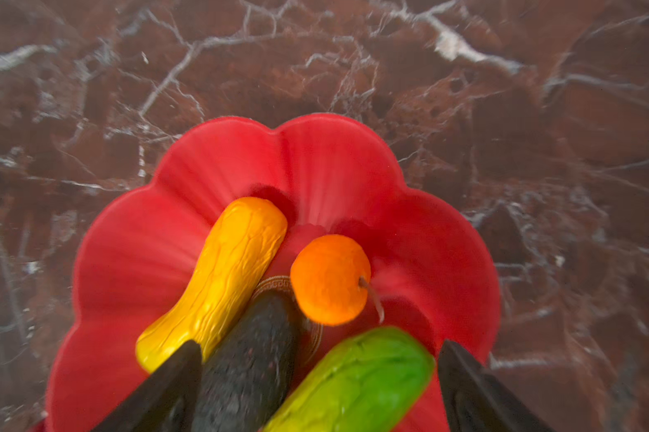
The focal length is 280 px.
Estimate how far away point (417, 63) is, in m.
0.225
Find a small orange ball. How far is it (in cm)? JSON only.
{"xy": [329, 280], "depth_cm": 15.7}
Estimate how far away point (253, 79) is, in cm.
24.8
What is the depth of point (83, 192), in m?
0.251
